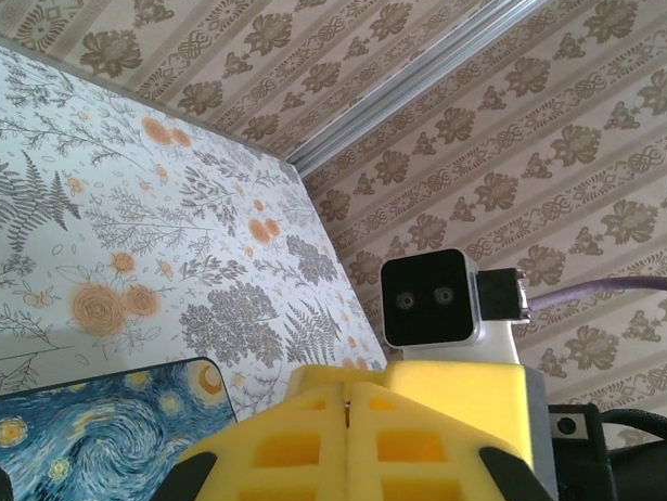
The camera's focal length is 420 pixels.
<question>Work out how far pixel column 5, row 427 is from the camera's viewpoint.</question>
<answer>~18.7 cm</answer>
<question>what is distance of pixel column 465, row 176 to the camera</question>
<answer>~72.8 cm</answer>
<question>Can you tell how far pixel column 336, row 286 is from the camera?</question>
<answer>~71.1 cm</answer>
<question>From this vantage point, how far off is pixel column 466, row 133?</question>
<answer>~73.1 cm</answer>
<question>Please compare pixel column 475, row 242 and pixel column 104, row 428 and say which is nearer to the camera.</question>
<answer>Pixel column 104, row 428</answer>
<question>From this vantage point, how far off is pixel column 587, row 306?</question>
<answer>~63.4 cm</answer>
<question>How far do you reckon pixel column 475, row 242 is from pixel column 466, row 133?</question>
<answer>~19.0 cm</answer>
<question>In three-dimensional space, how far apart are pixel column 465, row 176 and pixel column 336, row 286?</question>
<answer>~29.4 cm</answer>
